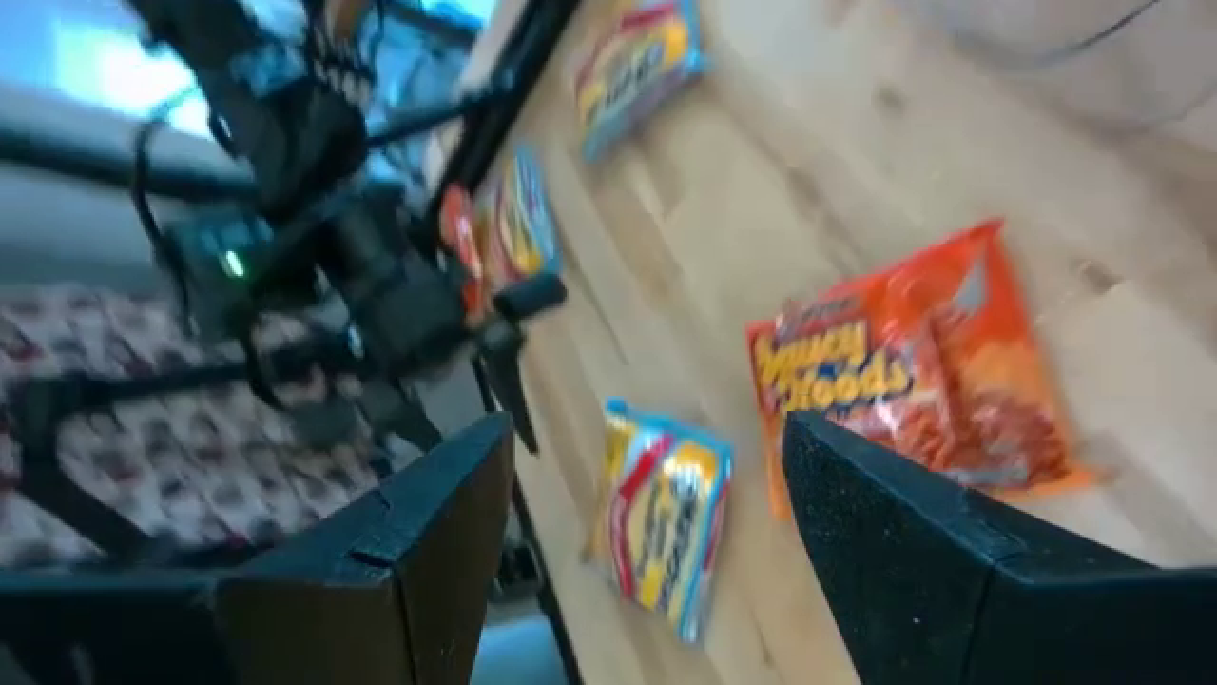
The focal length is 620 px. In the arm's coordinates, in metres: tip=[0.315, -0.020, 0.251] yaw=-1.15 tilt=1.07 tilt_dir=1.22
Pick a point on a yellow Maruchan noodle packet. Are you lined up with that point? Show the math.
Yellow Maruchan noodle packet: pixel (653, 545)
Spot straight below the gripper: (1116, 495)
Gap right in the picture ≈ -0.244 m
Gap up in the picture ≈ -0.022 m
Picture right, in the arm's axes = (cos(yaw), sin(yaw)) = (cos(-1.15), sin(-1.15)) = (0.408, -0.913)
Picture up, in the arm's axes = (-sin(yaw), cos(yaw)) = (0.913, 0.408)
Move = gap right × picture right + gap up × picture up = -0.244 × (0.408, -0.913) + (-0.022) × (0.913, 0.408) = (-0.120, 0.214) m
Target = tip + move = (0.315, -0.020) + (-0.120, 0.214) = (0.195, 0.194) m
Length of the move = √((-0.120)² + 0.214²) = 0.245 m
Lined up (within 0.02 m)? 0.245 ≥ 0.02, so no
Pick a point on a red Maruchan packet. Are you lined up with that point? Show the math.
Red Maruchan packet: pixel (902, 354)
Spot straight below the gripper: (1116, 495)
Gap right in the picture ≈ -0.060 m
Gap up in the picture ≈ 0.066 m
Picture right, in the arm's axes = (cos(yaw), sin(yaw)) = (cos(-1.15), sin(-1.15)) = (0.408, -0.913)
Picture up, in the arm's axes = (-sin(yaw), cos(yaw)) = (0.913, 0.408)
Move = gap right × picture right + gap up × picture up = -0.060 × (0.408, -0.913) + 0.066 × (0.913, 0.408) = (0.036, 0.082) m
Target = tip + move = (0.315, -0.020) + (0.036, 0.082) = (0.351, 0.062) m
Length of the move = √(0.036² + 0.082²) = 0.090 m
Lined up (within 0.02 m)? 0.090 ≥ 0.02, so no
